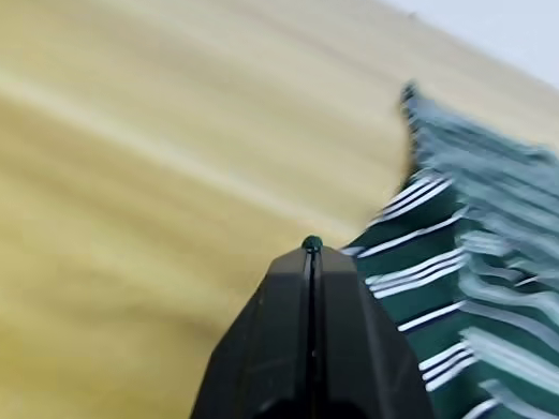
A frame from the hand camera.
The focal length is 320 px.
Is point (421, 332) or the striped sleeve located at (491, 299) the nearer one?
Should be point (421, 332).
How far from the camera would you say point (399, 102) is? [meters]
0.308 meters.
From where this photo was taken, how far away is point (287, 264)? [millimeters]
I'd estimate 83 millimeters.
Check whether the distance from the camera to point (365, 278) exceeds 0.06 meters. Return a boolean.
true
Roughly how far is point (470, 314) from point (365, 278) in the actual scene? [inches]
2.2 inches or so.
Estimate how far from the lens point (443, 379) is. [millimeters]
That's 119 millimeters.
